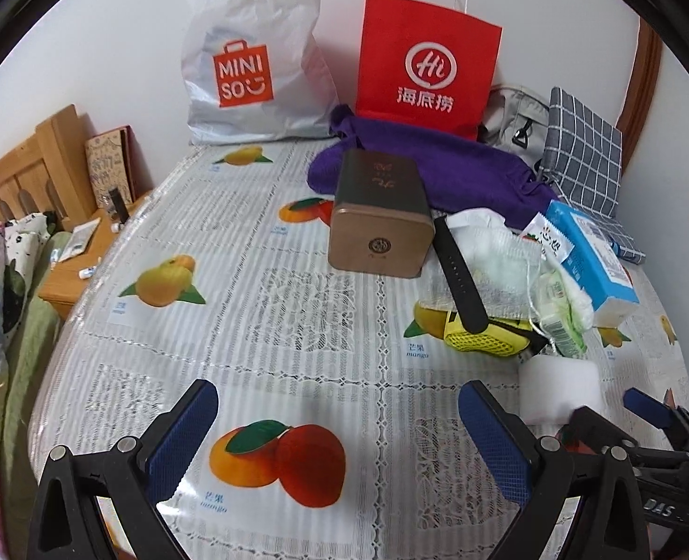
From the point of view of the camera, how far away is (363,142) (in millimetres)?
436

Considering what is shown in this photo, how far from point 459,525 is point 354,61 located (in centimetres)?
67.6

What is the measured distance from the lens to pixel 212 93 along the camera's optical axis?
33.5 centimetres

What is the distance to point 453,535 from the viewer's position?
11.6 centimetres

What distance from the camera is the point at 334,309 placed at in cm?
22.4

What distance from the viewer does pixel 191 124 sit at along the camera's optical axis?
0.394m

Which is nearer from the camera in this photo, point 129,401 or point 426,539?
point 426,539

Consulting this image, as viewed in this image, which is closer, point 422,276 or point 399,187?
point 399,187

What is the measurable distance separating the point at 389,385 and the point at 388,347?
0.097 feet

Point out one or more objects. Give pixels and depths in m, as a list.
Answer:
- sponge (560, 392): 0.159 m

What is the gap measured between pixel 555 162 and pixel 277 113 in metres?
0.470

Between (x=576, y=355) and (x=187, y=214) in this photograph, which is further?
(x=187, y=214)

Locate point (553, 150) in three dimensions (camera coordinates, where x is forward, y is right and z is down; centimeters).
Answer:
(37.1, 36.6, -23.6)

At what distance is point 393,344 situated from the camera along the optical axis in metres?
0.206

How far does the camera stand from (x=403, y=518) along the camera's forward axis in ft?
0.413

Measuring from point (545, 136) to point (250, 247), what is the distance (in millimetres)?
554

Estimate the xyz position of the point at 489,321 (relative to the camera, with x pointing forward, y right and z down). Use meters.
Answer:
(0.201, 0.112, 0.030)

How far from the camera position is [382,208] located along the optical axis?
21.2cm
